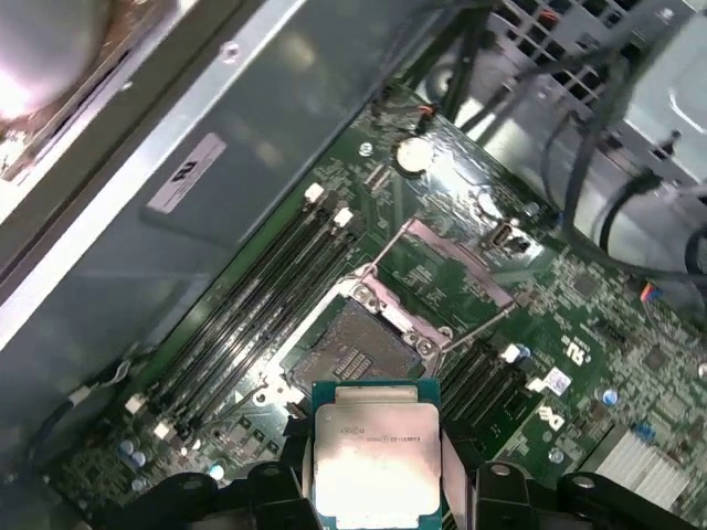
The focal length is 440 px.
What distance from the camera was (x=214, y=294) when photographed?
0.250m

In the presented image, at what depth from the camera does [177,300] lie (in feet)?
0.769

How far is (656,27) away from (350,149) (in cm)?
15.3

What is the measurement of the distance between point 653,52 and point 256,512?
22.4cm

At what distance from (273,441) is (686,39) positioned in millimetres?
271

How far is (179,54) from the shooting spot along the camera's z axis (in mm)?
101

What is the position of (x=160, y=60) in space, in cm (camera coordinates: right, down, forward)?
(-4.5, -4.9, 10.1)

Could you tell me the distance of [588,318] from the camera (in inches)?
9.89

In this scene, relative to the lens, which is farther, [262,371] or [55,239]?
[262,371]

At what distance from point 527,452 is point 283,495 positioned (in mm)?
200

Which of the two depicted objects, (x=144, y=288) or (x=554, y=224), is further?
(x=554, y=224)

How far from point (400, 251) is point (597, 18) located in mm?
149

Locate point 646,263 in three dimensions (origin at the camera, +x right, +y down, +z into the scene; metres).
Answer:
(0.181, -0.004, 0.266)

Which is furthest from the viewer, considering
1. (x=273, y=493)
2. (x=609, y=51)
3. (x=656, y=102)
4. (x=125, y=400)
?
(x=125, y=400)

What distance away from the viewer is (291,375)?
24.5cm

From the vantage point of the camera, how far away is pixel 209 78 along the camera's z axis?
0.335 feet

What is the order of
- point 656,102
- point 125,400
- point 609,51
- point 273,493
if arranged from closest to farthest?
point 273,493 < point 656,102 < point 609,51 < point 125,400

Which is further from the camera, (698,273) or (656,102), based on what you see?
(698,273)

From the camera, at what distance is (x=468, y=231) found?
252 millimetres

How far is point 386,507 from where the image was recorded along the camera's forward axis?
14.5cm

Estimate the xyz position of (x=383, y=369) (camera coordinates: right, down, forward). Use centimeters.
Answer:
(1.7, 5.6, 24.6)

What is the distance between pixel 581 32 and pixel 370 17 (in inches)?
4.73

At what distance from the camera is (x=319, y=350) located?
246mm
